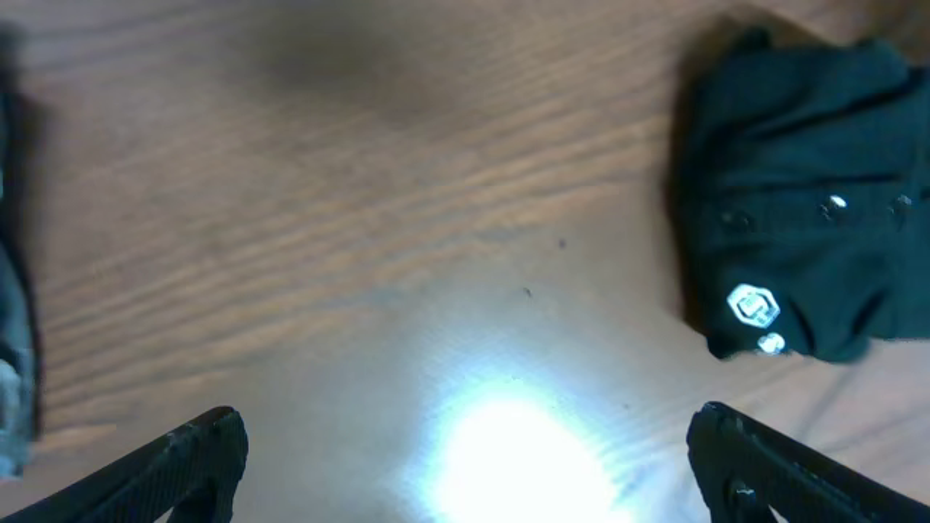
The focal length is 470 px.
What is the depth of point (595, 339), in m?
0.311
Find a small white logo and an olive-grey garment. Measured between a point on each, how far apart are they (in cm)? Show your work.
Small white logo: at (750, 299), depth ≈ 26.7 cm
Olive-grey garment: at (802, 180), depth ≈ 26.1 cm
Difference across the image ≈ 7.2 cm
Depth difference = 26.7 − 26.1 = 0.6 cm
Straight-line distance = √(difference across the image² + depth difference²) = √(7.2² + 0.6²) = 7.2 cm
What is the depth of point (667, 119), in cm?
31.4
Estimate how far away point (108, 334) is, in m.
0.274
